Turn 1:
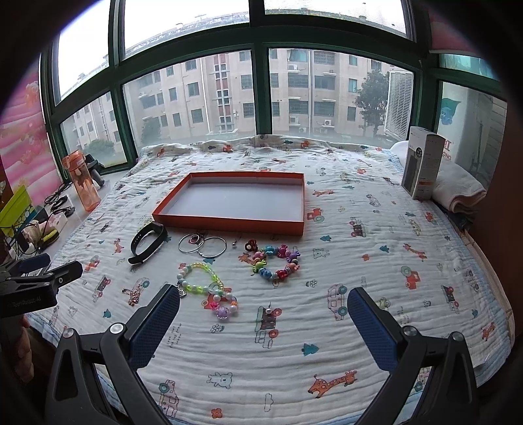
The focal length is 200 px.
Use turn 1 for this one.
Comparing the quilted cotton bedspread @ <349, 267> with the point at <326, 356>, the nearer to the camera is the point at <326, 356>.
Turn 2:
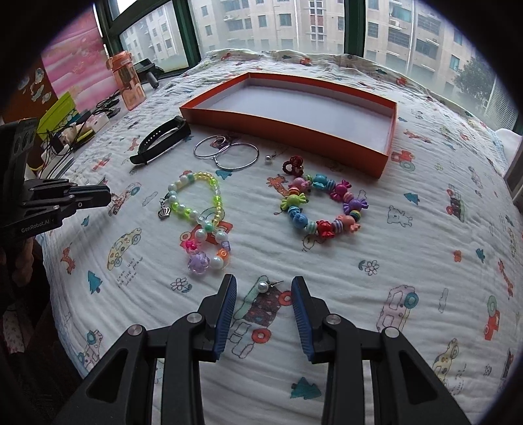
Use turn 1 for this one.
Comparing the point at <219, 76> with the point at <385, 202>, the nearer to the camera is the point at <385, 202>.
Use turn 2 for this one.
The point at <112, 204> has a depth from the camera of 19.7 centimeters.
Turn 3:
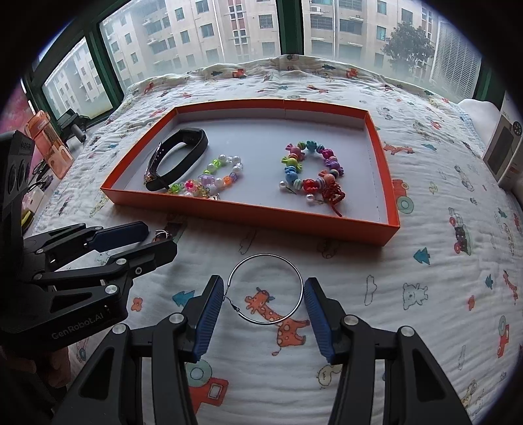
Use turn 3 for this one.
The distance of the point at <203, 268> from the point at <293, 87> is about 36.4 centimeters.
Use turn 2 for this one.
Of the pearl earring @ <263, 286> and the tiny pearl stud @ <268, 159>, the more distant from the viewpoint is the tiny pearl stud.
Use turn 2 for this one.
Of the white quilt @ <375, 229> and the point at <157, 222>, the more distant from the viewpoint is the point at <157, 222>.
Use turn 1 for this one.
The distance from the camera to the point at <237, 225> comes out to 34.4 centimeters.
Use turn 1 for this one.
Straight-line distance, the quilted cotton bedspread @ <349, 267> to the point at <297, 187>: 24.8 centimeters.
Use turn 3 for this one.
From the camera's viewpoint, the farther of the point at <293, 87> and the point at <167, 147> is the point at <293, 87>.
